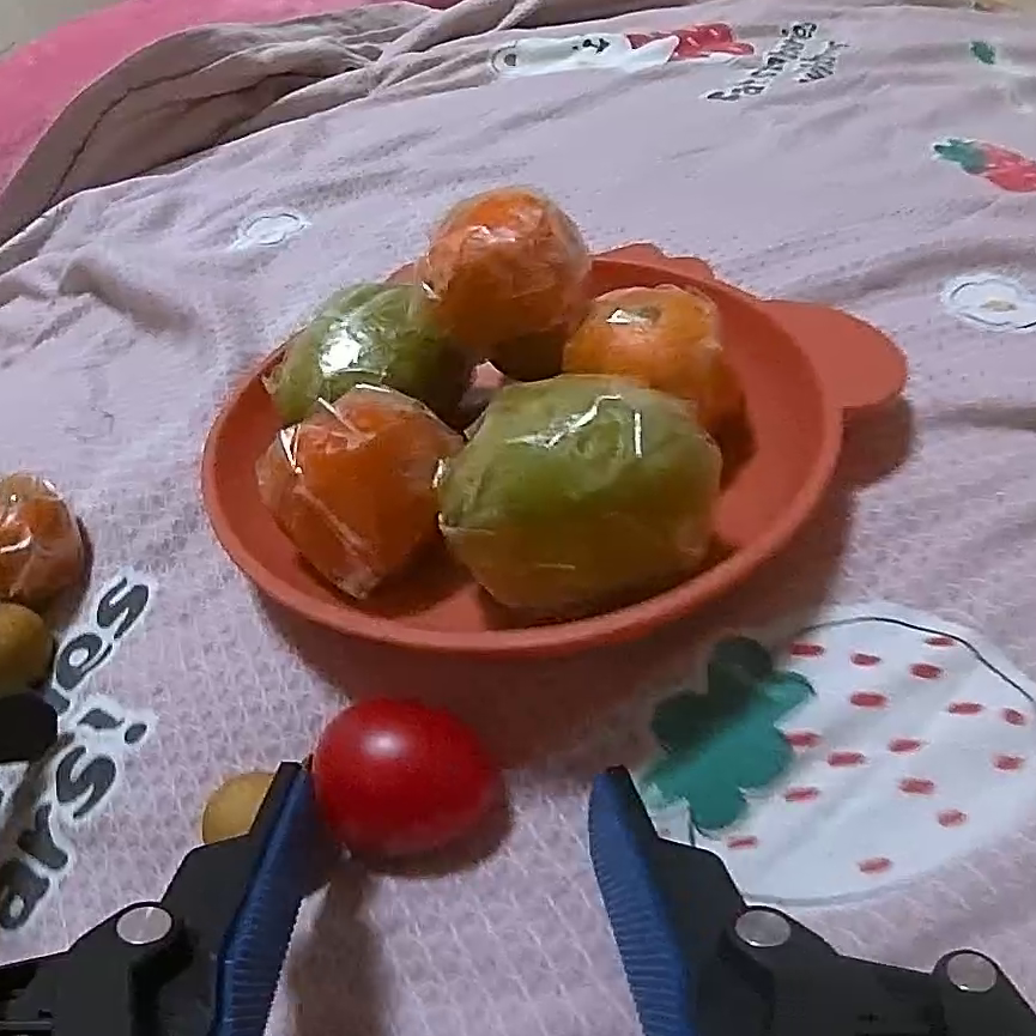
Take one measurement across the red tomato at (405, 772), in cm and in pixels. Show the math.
Actual size ≈ 2.8 cm
Edge pixels: (391, 700), (423, 855)
Size in pixels = √((423 − 391)² + (855 − 700)²) = 158 px
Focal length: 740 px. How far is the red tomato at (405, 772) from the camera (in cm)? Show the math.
Distance from the camera = focal length × actual size ÷ size in pixels = 740 × 2.8 ÷ 158 = 13.1 cm
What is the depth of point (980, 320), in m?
0.15
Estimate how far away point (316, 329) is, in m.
0.17
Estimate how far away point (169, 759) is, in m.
0.15
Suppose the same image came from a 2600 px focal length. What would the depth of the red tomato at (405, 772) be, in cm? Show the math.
Distance from the camera = focal length × actual size ÷ size in pixels = 2600 × 2.8 ÷ 158 = 46.1 cm
